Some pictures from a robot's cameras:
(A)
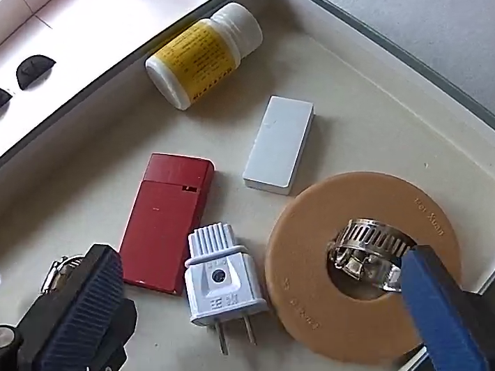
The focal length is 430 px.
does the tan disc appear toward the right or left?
right
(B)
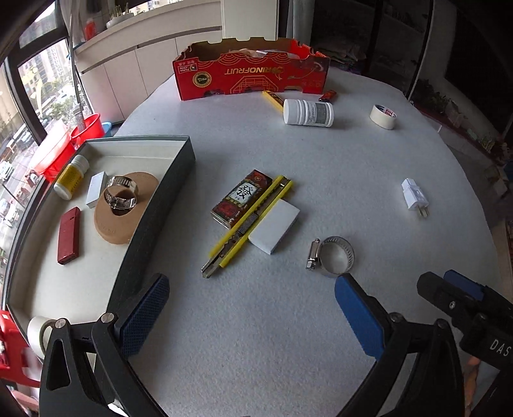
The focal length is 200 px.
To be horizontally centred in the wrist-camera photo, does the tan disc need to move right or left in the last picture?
right
